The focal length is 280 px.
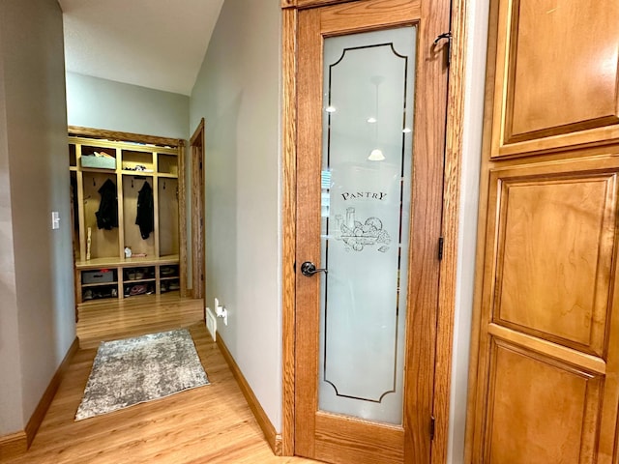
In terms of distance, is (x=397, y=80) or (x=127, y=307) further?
(x=127, y=307)

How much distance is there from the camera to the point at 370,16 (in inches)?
47.7

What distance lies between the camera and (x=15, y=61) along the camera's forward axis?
4.92 ft

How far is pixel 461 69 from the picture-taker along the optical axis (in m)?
1.10

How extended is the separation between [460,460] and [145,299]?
4067mm

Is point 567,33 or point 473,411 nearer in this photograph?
point 567,33

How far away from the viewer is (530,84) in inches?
37.5

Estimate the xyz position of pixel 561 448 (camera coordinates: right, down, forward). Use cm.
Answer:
(81, 70, 91)

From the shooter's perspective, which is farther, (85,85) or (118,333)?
(85,85)

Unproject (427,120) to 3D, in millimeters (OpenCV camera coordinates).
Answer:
(488, -464, 1176)

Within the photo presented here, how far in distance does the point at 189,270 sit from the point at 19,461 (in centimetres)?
279

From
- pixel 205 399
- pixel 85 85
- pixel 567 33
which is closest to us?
pixel 567 33

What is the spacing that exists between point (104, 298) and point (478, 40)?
480 cm

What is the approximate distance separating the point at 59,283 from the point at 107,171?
7.89 ft

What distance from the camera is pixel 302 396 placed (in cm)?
141

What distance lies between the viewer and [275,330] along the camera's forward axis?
1.48 meters

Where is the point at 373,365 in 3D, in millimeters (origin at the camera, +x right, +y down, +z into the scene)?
(311, 647, 1368)

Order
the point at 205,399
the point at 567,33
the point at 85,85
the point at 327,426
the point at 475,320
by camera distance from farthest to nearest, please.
the point at 85,85 > the point at 205,399 > the point at 327,426 > the point at 475,320 > the point at 567,33

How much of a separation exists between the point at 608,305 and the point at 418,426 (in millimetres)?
885

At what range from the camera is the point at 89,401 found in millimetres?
1868

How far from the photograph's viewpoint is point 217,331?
272 cm

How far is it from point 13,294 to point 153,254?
321cm

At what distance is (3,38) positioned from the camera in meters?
1.39
